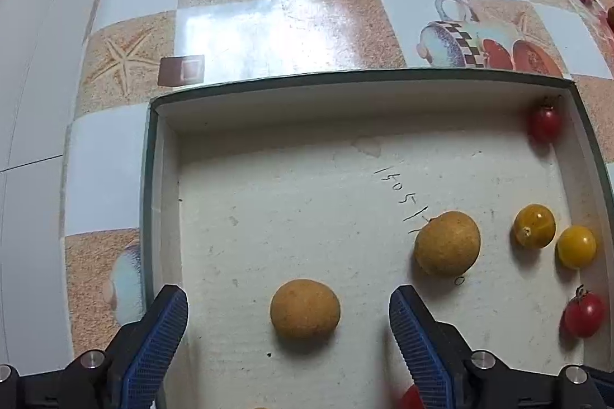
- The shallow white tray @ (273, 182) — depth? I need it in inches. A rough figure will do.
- roughly 6 inches
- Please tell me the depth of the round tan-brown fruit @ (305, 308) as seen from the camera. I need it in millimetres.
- roughly 118 millimetres
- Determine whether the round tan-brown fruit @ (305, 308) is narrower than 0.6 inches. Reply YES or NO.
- NO
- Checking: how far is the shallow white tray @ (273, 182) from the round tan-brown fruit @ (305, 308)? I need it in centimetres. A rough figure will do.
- roughly 6 centimetres
